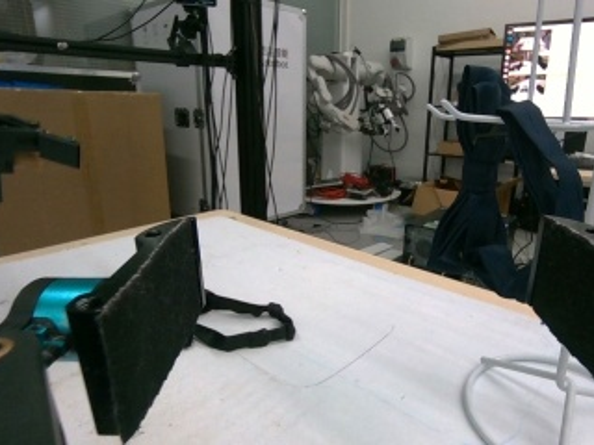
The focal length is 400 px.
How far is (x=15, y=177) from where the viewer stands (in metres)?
1.744

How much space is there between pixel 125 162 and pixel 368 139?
2308mm

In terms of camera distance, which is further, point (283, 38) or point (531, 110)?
point (283, 38)

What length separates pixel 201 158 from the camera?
233.3 centimetres

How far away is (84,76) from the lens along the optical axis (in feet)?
6.602

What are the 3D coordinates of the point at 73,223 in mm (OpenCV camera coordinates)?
(-1022, 4, 1915)

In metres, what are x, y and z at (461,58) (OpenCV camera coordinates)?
(1.324, -1.325, 3.154)

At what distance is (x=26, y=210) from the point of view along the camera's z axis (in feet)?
5.903

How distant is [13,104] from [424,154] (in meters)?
2.706

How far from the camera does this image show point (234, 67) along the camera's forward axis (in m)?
1.498

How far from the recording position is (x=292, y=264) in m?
0.549

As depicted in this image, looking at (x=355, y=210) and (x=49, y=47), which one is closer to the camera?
(x=49, y=47)

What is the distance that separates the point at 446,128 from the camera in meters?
3.359

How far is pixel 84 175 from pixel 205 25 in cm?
97.1

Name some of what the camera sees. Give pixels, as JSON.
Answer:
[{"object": "hanging tie", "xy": [485, 186]}]

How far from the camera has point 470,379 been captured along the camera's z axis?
31.0 centimetres

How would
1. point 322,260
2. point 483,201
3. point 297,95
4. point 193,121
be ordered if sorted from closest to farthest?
1. point 483,201
2. point 322,260
3. point 193,121
4. point 297,95

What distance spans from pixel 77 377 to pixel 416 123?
3491 mm
